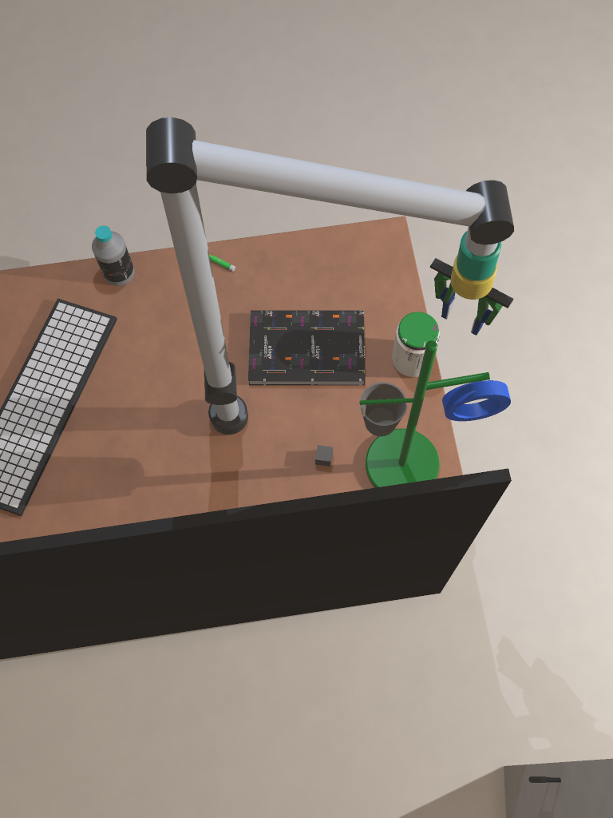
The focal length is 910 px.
camera to the keyboard @ (46,396) distance pls Answer: Approximately 5.8 ft
Is the book @ (306,347) at a shallower depth than the point at (318,795)? Answer: Yes
How far back from the lens is the point at (587,311)? Answer: Approximately 8.3 ft
The book @ (306,347) and the cup @ (384,410): distance? Answer: Approximately 1.0 ft
Looking at this photo, would you say the cup @ (384,410) is nearer to the camera than the point at (383,214)? Answer: Yes
How far do you reckon the keyboard @ (46,396) is from the point at (383,214)? Answer: Approximately 4.2 ft
